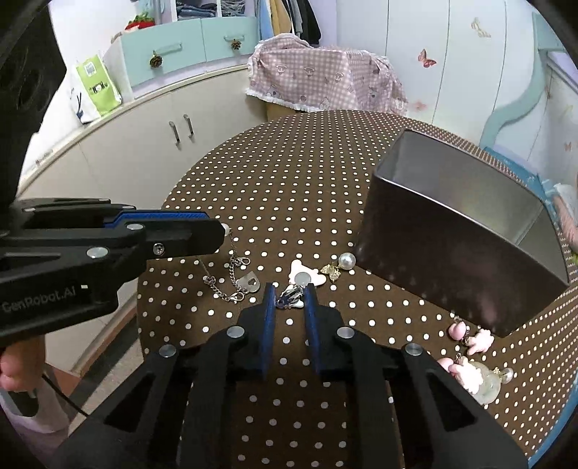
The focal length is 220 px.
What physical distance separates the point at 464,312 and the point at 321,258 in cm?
10.6

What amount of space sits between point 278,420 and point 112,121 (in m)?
0.824

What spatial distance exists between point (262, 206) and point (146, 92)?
839 mm

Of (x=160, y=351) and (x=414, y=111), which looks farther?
(x=414, y=111)

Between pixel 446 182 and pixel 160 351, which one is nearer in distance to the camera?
pixel 160 351

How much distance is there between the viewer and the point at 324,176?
0.213 metres

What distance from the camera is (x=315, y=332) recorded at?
81mm

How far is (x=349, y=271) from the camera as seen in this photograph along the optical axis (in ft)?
0.459

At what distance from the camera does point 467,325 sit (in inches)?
4.02

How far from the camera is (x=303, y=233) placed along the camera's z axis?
0.164m

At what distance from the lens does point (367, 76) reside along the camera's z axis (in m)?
0.845

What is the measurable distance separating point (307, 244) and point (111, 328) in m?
1.098

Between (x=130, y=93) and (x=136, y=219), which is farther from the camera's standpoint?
(x=130, y=93)

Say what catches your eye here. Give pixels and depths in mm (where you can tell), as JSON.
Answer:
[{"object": "open metal box", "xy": [452, 253], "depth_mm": 90}, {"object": "gold bow", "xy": [330, 272], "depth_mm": 137}, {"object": "glass ball", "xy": [486, 388]}, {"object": "pink bear charm", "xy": [305, 276], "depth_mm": 138}, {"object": "chain", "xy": [231, 278]}]

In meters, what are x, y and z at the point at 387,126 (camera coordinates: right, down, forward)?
(0.165, -0.181, 0.317)

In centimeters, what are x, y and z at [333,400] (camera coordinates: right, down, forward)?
(2.2, 8.3, 8.7)

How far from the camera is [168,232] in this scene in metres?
0.085

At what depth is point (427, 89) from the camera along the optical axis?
0.990 metres
